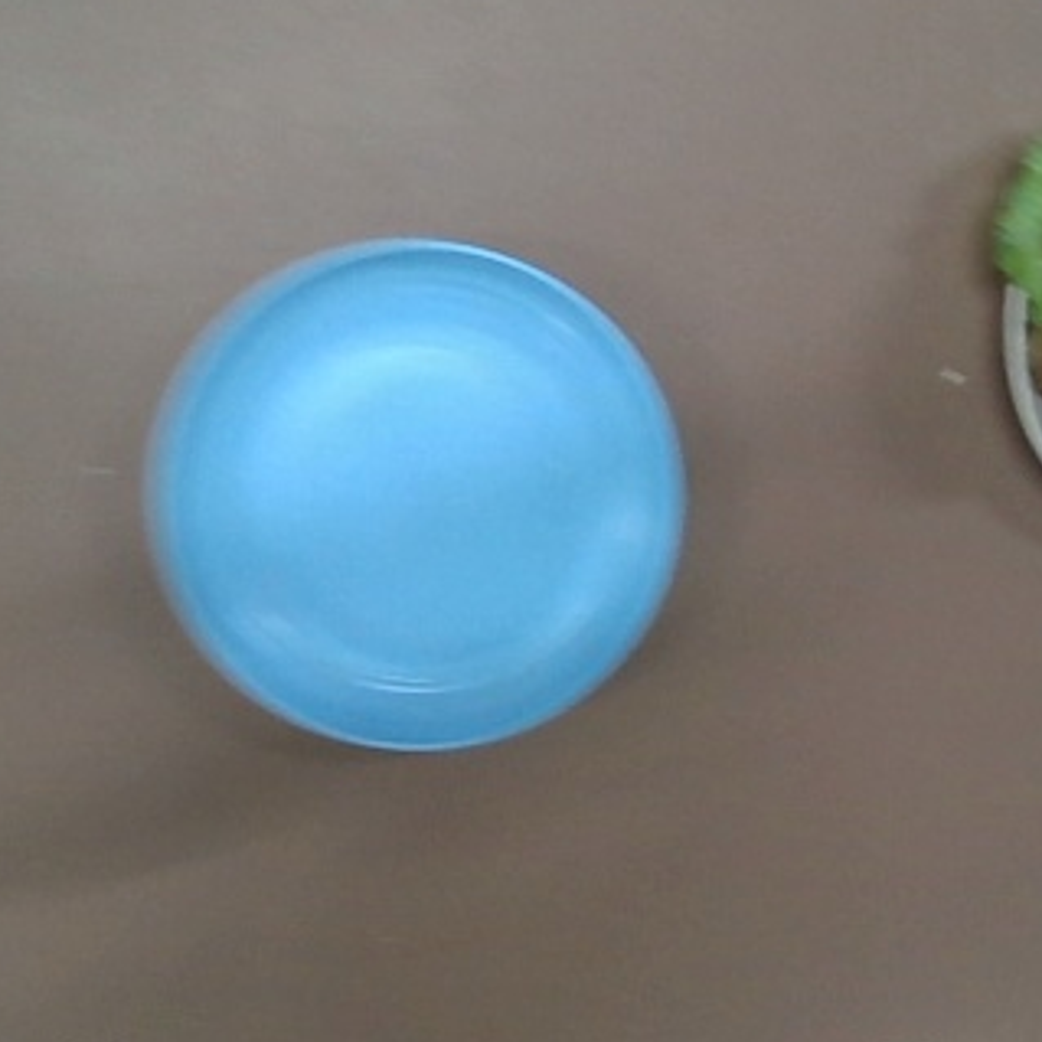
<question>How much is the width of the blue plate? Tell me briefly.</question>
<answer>The estimated width of the blue plate is 20.3 centimeters.</answer>
